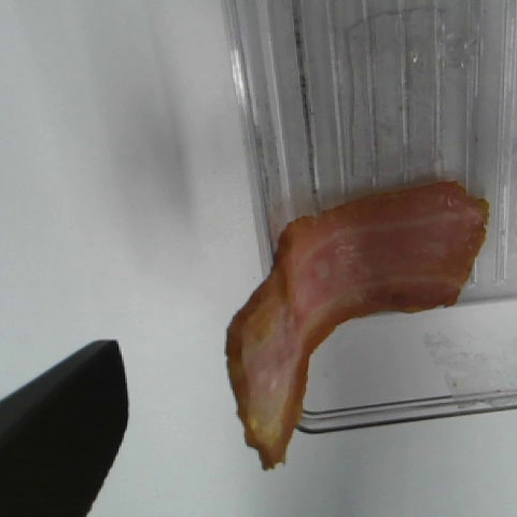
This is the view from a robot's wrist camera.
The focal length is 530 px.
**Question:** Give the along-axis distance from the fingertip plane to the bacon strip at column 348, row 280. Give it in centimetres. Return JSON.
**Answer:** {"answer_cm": 6.6}

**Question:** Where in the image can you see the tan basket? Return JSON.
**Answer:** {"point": null}

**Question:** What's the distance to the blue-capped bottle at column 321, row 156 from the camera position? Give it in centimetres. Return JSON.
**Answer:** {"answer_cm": null}

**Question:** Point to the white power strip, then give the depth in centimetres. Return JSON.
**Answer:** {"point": null, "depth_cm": null}

